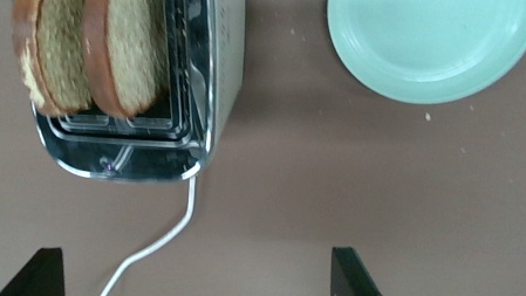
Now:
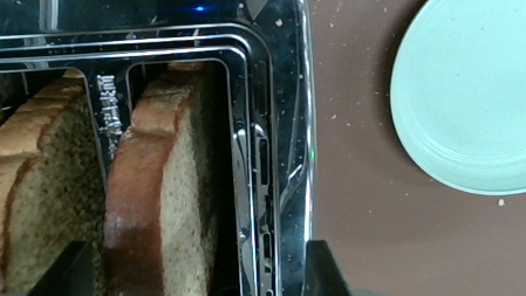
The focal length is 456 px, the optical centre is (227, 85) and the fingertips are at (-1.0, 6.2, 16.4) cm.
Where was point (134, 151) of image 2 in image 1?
out of view
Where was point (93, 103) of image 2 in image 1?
out of view
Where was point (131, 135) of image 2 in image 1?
out of view
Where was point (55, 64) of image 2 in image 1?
out of view
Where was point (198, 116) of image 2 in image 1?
out of view
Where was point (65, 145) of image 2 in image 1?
out of view
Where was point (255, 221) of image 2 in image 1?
[176, 40]
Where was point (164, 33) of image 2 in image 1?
out of view
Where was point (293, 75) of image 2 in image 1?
out of view
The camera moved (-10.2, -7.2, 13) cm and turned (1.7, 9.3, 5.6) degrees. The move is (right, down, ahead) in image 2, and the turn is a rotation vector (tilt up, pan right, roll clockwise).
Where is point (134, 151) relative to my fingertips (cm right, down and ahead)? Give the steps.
Match in image 1: out of view, so can't triangulate
Depth by eye ≈ 14.7 cm
Right of the camera = (x - centre x) × depth / focal length = (134 - 227) × 14.7 / 456 = -3.0 cm
Down from the camera = (y - centre y) × depth / focal length = (151 - 85) × 14.7 / 456 = 2.1 cm
From the fingertips = (right, down, depth) - fingertips = (-3.0, 2.1, 14.7) - (-1.0, 6.2, 16.4) = (-2.0, -4.1, -1.7) cm
Between the fingers? no
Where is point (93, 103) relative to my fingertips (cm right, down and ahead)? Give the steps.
Match in image 1: out of view, so can't triangulate
Depth by eye ≈ 16.6 cm
Right of the camera = (x - centre x) × depth / focal length = (93 - 227) × 16.6 / 456 = -4.9 cm
Down from the camera = (y - centre y) × depth / focal length = (103 - 85) × 16.6 / 456 = 0.7 cm
From the fingertips = (right, down, depth) - fingertips = (-4.9, 0.7, 16.6) - (-1.0, 6.2, 16.4) = (-3.9, -5.5, 0.2) cm
Between the fingers? no
